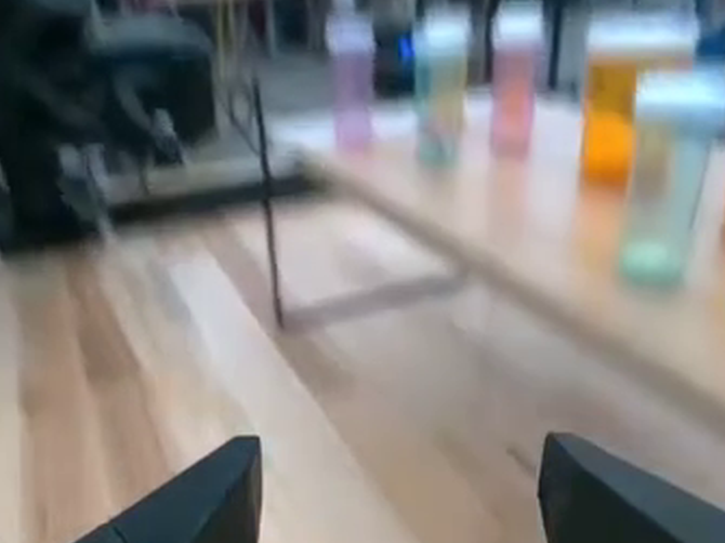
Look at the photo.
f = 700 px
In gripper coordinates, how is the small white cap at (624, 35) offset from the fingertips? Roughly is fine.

11 cm to the right / 8 cm up / 23 cm forward.

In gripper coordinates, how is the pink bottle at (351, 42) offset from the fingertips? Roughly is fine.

0 cm to the left / 8 cm up / 33 cm forward.

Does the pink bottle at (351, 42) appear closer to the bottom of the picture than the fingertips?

No.

